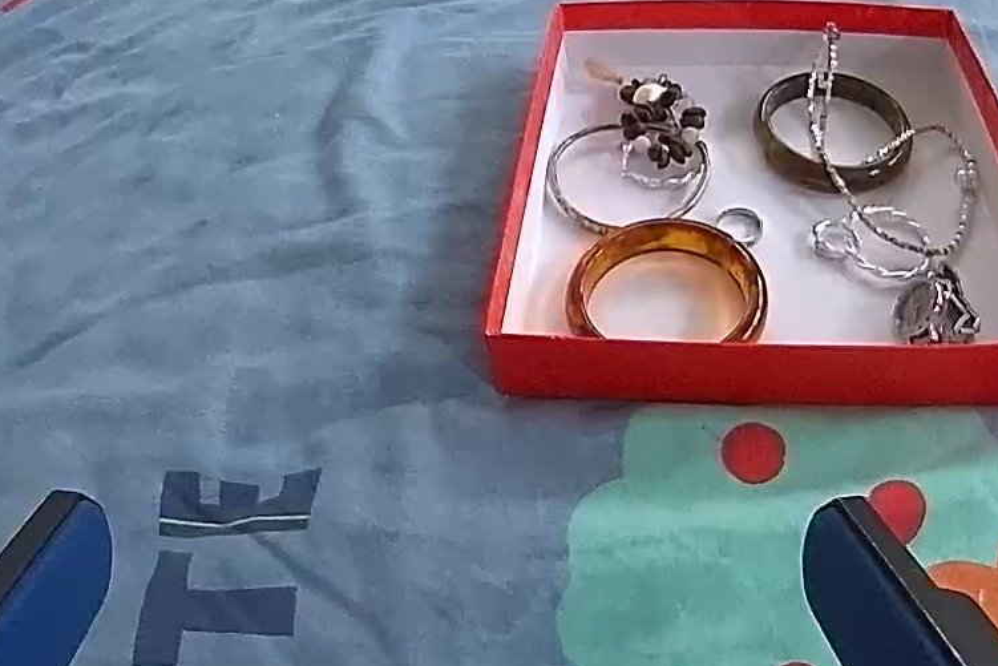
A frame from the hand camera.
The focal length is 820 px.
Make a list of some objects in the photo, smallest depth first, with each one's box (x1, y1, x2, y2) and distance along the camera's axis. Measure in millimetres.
1. silver bracelet: [807, 23, 981, 343]; 251 mm
2. silver ring: [811, 205, 945, 284]; 302 mm
3. amber bangle: [566, 219, 767, 343]; 305 mm
4. dark brown bangle: [753, 72, 913, 193]; 328 mm

